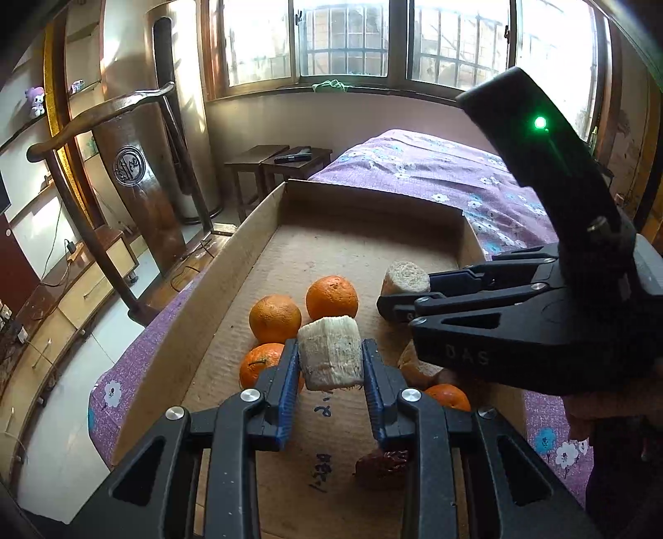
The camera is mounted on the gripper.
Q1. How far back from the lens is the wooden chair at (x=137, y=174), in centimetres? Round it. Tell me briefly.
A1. The wooden chair at (x=137, y=174) is at a depth of 46 cm.

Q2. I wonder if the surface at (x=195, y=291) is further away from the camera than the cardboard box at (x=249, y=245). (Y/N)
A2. N

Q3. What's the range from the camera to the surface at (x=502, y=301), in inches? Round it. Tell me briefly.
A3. The surface at (x=502, y=301) has a depth from the camera of 3 in.

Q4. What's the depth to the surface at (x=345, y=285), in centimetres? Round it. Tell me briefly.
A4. The z-distance from the camera to the surface at (x=345, y=285) is 17 cm.

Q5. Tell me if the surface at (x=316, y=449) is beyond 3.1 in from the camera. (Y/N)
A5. Y

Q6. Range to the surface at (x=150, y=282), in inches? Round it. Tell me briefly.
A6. The depth of the surface at (x=150, y=282) is 51 in.

